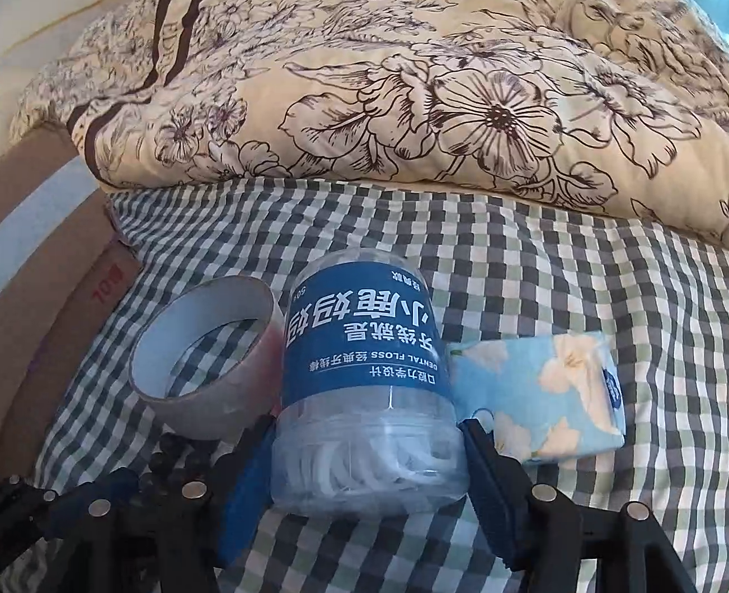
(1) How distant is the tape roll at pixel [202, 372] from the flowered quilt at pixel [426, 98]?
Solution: ~21.7 cm
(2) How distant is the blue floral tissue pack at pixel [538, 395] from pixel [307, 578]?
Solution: ~11.5 cm
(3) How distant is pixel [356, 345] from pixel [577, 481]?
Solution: ~10.7 cm
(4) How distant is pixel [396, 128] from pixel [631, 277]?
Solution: ~17.4 cm
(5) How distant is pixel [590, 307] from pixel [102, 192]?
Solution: ~31.6 cm
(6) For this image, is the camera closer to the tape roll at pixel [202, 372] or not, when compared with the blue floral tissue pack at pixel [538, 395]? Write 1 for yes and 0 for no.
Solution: 0
